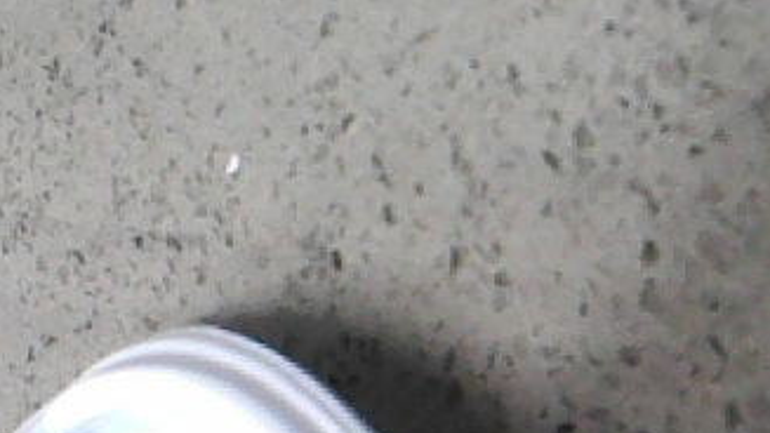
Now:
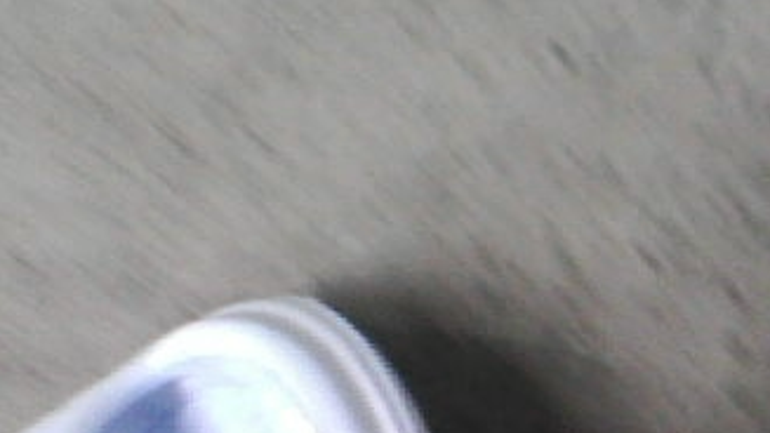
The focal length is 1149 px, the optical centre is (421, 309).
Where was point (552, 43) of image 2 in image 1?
out of view
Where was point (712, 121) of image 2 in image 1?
[620, 10]
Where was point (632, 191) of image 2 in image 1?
[537, 93]
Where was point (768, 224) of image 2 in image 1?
[682, 118]
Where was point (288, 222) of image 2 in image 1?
[178, 151]
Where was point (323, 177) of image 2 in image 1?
[213, 100]
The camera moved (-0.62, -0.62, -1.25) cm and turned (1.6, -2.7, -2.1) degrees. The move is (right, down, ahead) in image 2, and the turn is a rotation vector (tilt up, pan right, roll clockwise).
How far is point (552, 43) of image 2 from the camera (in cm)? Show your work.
In image 1: out of view, so can't triangulate
Depth ≈ 16.7 cm
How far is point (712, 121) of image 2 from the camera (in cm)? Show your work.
In image 1: (620, 10)
Lens distortion: small
Without the rotation = (620, 10) rotated by (-1.6, 2.7, 2.1) degrees = (685, 50)
Disparity in y = 50 − 121 = -71 px
Pixels from centre = 50 − 309 = -259 px
Depth = (focal length × move down − pixels from centre × move ahead) ÷ disparity = (1149 × (-0.62) − (-259) × (-1.25)) ÷ (-71) = (-712.38 − 323.75) ÷ (-71) = -1036.13 ÷ (-71) = 14.6 cm
